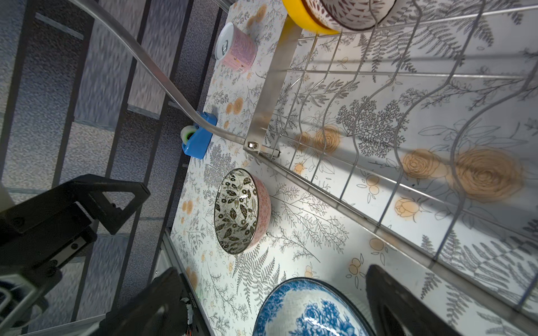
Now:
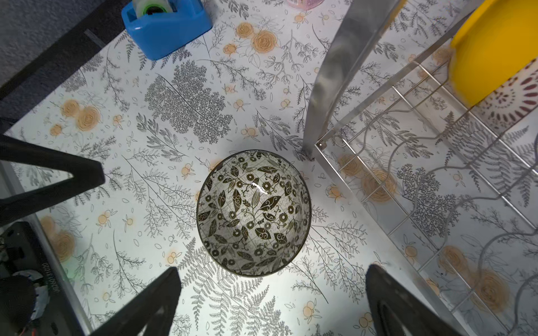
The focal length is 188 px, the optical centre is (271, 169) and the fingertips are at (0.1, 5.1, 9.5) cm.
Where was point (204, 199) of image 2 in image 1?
[217, 217]
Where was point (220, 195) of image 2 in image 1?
[231, 211]
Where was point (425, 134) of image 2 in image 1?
[346, 71]
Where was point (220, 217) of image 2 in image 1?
[234, 226]
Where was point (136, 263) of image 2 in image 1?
[218, 277]
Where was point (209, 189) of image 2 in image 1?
[219, 210]
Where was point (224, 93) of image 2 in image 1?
[229, 151]
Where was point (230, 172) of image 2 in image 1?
[228, 194]
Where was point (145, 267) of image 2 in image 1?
[222, 278]
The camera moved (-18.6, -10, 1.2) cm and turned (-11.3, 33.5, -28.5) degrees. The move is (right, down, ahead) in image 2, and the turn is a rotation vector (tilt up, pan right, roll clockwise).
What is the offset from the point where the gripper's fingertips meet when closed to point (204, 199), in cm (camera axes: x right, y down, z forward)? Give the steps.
In image 1: (217, 217)
Lens distortion: small
Corrected for the turn = (217, 217) rotated by (11.3, -33.5, 28.5) degrees = (41, 110)
Shift in x = 41 − 204 = -163 px
Pixels from centre = 41 − 271 = -230 px
Depth = (focal length × move right − pixels from centre × move ahead) ÷ shift = (188 × (-18.6) − (-230) × 1.2) ÷ (-163) = (-3496.8 − (-276)) ÷ (-163) = -3220.8 ÷ (-163) = 19.8 cm
Right of the camera ≈ -7.1 cm
Down from the camera ≈ 2.9 cm
Offset = (right, down, depth) − fingertips = (-7.1, 2.9, 19.8) − (0.1, 5.1, 9.5) = (-7.2, -2.2, 10.3) cm
Is that point where the fingertips would close? no
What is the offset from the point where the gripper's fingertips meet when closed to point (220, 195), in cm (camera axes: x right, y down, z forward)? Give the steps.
In image 1: (231, 211)
Lens distortion: small
Corrected for the turn = (231, 211) rotated by (11.3, -33.5, 28.5) degrees = (73, 114)
Shift in x = 73 − 220 = -147 px
Pixels from centre = 73 − 271 = -198 px
Depth = (focal length × move right − pixels from centre × move ahead) ÷ shift = (188 × (-18.6) − (-198) × 1.2) ÷ (-147) = (-3496.8 − (-237.6)) ÷ (-147) = -3259.2 ÷ (-147) = 22.2 cm
Right of the camera ≈ -6.0 cm
Down from the camera ≈ 2.8 cm
Offset = (right, down, depth) − fingertips = (-6.0, 2.8, 22.2) − (0.1, 5.1, 9.5) = (-6.1, -2.3, 12.7) cm
Is that point where the fingertips would close? no
